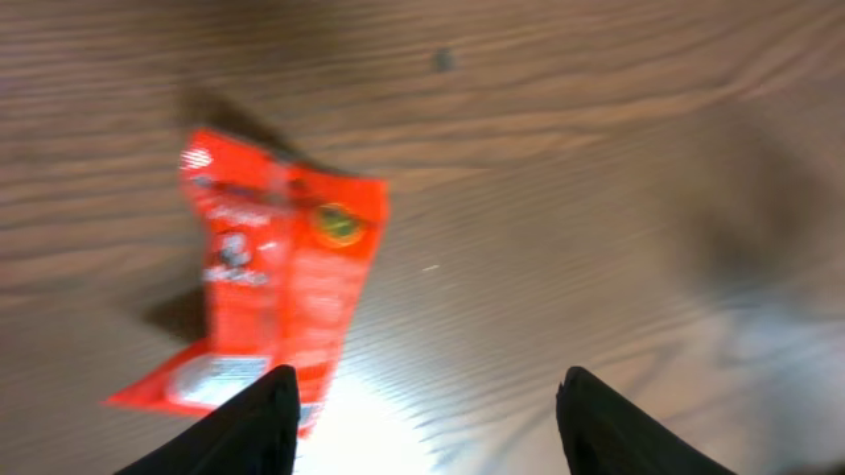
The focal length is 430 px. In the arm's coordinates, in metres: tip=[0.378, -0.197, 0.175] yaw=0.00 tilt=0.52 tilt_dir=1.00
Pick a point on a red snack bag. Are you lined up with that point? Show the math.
Red snack bag: pixel (295, 218)
Where the gripper would land: (345, 292)
Offset right in the picture ≈ -0.027 m
Offset up in the picture ≈ 0.039 m
Picture right, in the arm's axes = (cos(yaw), sin(yaw)) = (cos(0.00), sin(0.00)) = (1.000, 0.000)
Picture up, in the arm's axes = (-sin(yaw), cos(yaw)) = (0.000, 1.000)
Move = offset right × picture right + offset up × picture up = -0.027 × (1.000, 0.000) + 0.039 × (0.000, 1.000) = (-0.027, 0.039) m
Goal = tip + move = (0.378, -0.197) + (-0.027, 0.039) = (0.351, -0.158) m
Distance to move = √((-0.027)² + 0.039²) = 0.047 m
Lined up (within 0.02 m)? 0.047 ≥ 0.02, so no
